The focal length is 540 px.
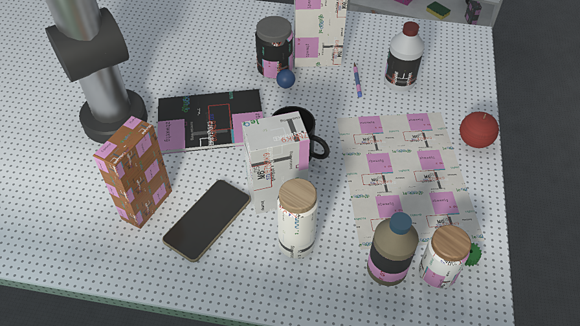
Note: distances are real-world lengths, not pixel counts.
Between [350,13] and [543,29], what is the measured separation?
1.752 metres

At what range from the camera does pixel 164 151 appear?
101.9 centimetres

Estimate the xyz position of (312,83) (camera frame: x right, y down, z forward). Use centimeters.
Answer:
(4.8, -16.7, 114.2)

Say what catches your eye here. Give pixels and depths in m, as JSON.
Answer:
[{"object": "jar", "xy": [445, 256], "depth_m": 0.781}, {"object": "bottle", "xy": [404, 58], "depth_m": 1.060}, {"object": "phone", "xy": [206, 220], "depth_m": 0.922}]

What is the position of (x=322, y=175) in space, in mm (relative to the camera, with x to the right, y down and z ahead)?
(60, 23, 993)

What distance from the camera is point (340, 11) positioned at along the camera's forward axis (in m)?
1.066

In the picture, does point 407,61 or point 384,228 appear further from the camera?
point 407,61

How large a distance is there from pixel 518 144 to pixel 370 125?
4.421ft

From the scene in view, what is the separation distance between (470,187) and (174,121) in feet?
1.871

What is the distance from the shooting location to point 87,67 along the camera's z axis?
89.8 centimetres

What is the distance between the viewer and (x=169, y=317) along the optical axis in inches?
68.10

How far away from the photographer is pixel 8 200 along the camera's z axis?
37.66 inches

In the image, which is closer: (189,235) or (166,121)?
(189,235)

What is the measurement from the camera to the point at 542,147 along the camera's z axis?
217.2 cm

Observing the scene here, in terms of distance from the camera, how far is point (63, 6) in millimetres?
828

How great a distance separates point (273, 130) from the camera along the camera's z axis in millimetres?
832

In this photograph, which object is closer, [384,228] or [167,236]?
[384,228]

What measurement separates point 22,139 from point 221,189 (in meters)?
0.411
